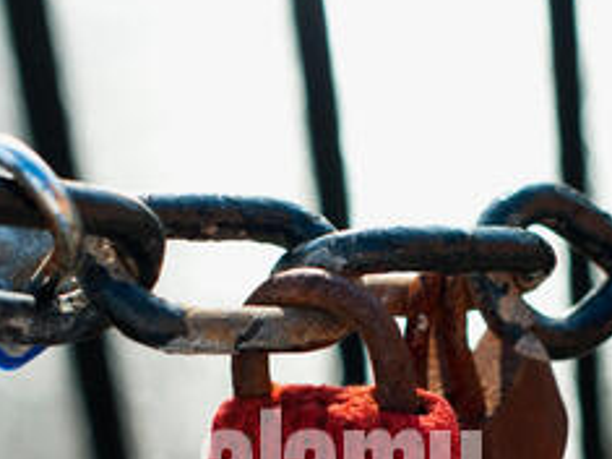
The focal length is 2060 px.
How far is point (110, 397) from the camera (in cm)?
62.9
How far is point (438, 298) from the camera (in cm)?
42.9
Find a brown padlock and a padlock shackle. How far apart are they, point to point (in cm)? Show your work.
Brown padlock: pixel (503, 410), depth ≈ 44.4 cm
Padlock shackle: pixel (352, 316), depth ≈ 38.9 cm
Difference across the image ≈ 3.6 cm
Depth difference = 44.4 − 38.9 = 5.5 cm
Total distance = √(difference across the image² + depth difference²) = √(3.6² + 5.5²) = 6.6 cm
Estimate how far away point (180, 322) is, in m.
0.38
